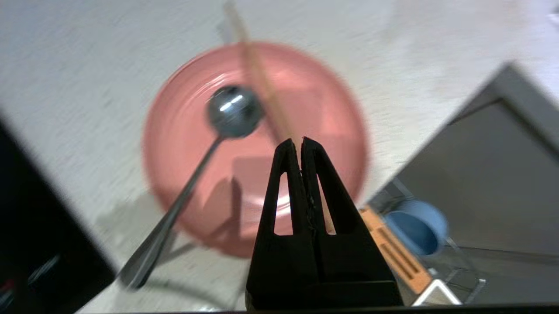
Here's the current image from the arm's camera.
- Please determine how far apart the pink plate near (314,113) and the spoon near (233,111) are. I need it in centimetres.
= 8.4
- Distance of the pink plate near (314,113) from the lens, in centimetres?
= 29.7
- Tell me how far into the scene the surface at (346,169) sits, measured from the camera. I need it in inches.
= 10.6
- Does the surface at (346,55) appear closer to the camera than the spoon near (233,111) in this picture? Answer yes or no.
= no
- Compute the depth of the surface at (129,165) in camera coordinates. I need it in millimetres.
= 275
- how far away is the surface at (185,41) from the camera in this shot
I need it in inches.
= 12.5
